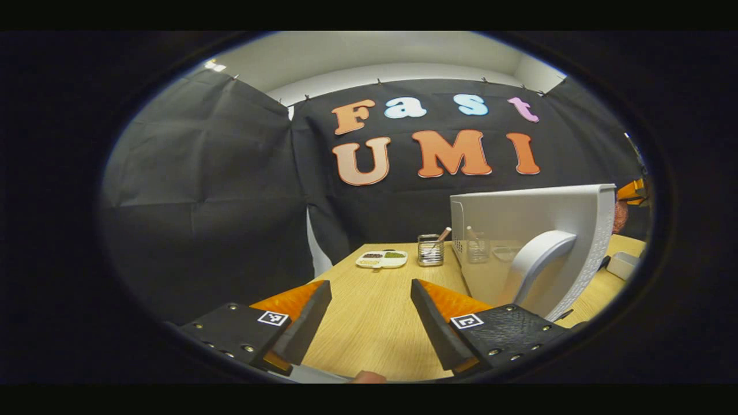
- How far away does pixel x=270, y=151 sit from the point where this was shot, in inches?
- It's about 35.9 inches away.
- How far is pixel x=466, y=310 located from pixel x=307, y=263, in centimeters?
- I get 109.7 centimeters.
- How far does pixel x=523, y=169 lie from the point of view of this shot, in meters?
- Roughly 0.708 meters from the viewpoint.
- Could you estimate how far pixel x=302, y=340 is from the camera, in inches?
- It's about 2.8 inches away.
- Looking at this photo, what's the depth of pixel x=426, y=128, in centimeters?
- It's 88.5 centimeters away.
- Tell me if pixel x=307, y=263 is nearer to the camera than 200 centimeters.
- yep
